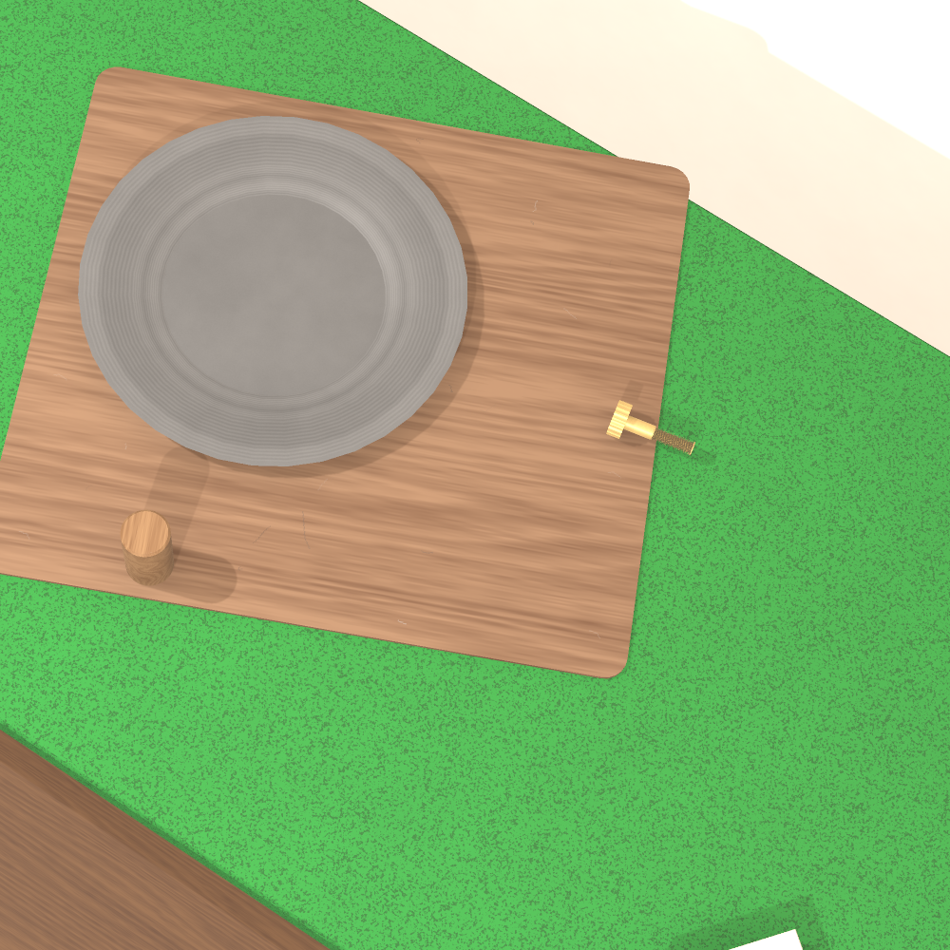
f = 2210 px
What is the distance between the camera and the plate at (273, 291)? Use feet.
Answer:
~4.8 feet
please estimate depth for the bolt at (643, 428)
Use feet.
Answer:
~4.7 feet
I'd like to know the distance between the plate at (273, 291) and the bolt at (643, 428). Use feet.
Answer:
~0.9 feet
Give the depth of the cylinder at (147, 547) relative to the camera. Use feet.
Answer:
~4.4 feet
